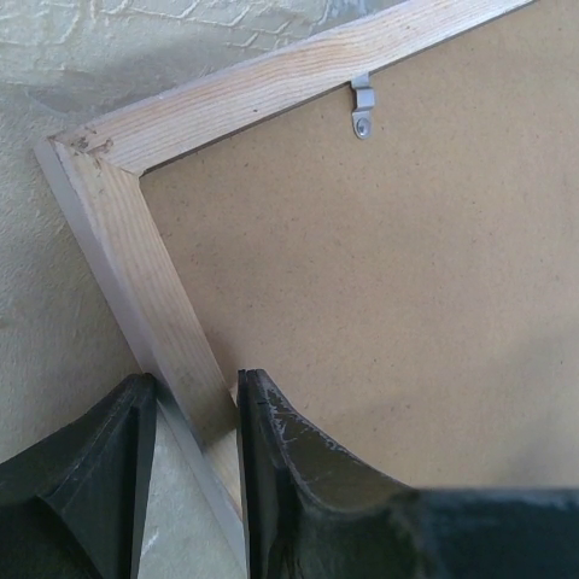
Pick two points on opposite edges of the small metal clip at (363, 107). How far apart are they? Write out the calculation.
Real size ≈ 2.1 cm
Edge pixels: (362, 75), (364, 139)
Size in pixels = √((364 - 362)² + (139 - 75)²) = 64 px
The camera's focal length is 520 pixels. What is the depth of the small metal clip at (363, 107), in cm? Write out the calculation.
Distance = focal length · real size / size in pixels = 520 · 2.1 / 64 = 17.1 cm
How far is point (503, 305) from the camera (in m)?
0.23
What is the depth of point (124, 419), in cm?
10.5
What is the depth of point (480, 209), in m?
0.22
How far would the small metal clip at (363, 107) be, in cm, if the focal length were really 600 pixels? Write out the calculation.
Distance = focal length · real size / size in pixels = 600 · 2.1 / 64 = 19.7 cm
